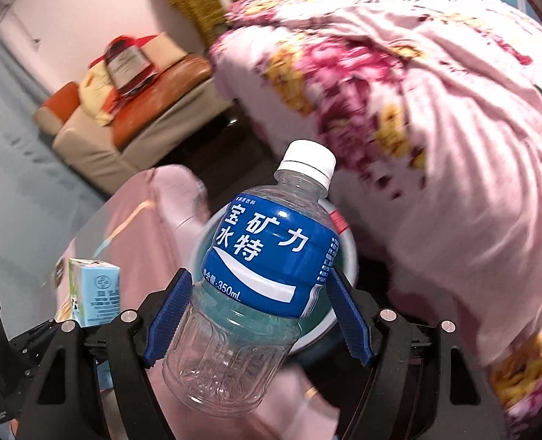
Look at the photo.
Q1. If I'm looking through this camera, how far away is pixel <91, 207>? Use a full sentence.
A1. The distance between the lens and pixel <91, 207> is 88.9 cm.

Q2. checking depth order, pixel <387, 272> or the carton nearer the camera? Use a full sentence. Don't guess: give can't see it if it isn't shown.
A2. The nearer to the camera, of pixel <387, 272> and the carton, is the carton.

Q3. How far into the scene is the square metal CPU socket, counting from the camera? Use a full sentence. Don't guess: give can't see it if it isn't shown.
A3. can't see it

